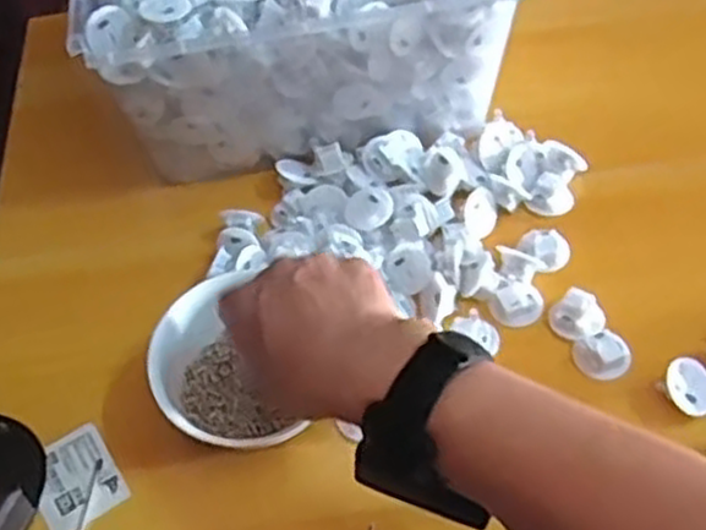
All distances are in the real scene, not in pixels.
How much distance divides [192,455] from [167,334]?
2.93 inches

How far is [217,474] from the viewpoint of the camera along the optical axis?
524 mm

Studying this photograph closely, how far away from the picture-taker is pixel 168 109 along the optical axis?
59.5 centimetres

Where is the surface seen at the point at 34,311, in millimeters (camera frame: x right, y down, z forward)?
(-221, 32, 606)

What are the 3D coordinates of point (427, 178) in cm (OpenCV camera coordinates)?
(5.1, -6.1, 61.9)

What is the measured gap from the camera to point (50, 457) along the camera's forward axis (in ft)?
1.731

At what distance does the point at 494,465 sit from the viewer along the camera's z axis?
361 mm

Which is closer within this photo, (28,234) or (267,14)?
(267,14)

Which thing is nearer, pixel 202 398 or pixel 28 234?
pixel 202 398

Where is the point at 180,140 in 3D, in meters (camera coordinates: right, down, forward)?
(-0.122, -0.088, 0.619)

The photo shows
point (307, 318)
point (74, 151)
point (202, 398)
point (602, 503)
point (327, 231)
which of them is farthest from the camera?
point (74, 151)

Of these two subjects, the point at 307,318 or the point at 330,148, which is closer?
the point at 307,318

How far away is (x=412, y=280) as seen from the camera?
1.883ft

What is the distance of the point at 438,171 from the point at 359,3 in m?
0.125

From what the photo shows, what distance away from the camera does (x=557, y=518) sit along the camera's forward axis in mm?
348

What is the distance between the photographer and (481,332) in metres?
0.553

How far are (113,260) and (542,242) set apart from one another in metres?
0.301

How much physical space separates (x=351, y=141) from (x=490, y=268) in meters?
0.151

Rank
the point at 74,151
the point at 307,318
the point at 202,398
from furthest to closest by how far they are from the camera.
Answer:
1. the point at 74,151
2. the point at 202,398
3. the point at 307,318

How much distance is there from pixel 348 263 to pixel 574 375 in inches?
6.82

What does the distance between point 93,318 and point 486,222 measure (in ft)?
0.911

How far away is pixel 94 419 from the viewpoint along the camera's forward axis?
21.56 inches

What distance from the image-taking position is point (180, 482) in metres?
0.522
